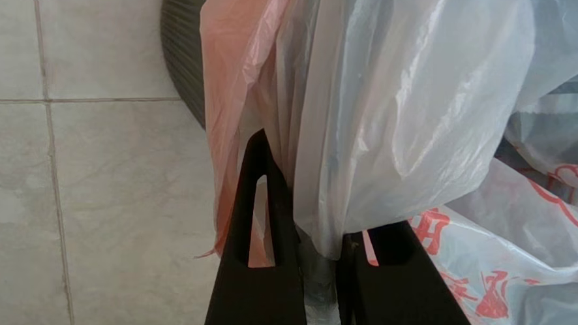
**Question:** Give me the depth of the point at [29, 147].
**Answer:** 33.3 centimetres

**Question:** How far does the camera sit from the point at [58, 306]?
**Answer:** 39.0 centimetres

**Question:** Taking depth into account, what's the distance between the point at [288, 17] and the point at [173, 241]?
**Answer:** 35.7 centimetres

